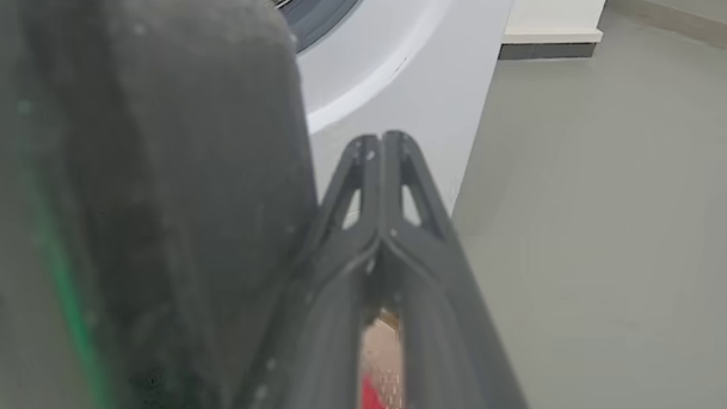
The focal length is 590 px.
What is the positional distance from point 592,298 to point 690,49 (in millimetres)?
1011

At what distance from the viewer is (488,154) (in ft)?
3.39

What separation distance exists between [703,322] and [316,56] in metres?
0.64

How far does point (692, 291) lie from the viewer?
0.84 metres

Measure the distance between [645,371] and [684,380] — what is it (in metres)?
0.05

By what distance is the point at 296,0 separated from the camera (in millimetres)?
535

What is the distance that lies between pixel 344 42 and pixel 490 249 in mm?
439

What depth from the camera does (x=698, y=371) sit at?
742 mm

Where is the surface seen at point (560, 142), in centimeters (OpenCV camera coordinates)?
(37.0, -11.6, 108.5)

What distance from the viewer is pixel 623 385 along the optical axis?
71.9 cm

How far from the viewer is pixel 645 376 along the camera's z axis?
0.73 m

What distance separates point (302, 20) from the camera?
1.706ft

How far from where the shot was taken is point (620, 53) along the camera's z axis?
4.598 feet

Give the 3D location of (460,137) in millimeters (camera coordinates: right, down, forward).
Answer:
(107, -74, 644)

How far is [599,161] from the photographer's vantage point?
3.445ft

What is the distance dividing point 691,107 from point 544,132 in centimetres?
40.0

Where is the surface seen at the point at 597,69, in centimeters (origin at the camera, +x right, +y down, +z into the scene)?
(54.7, -31.3, 131.9)
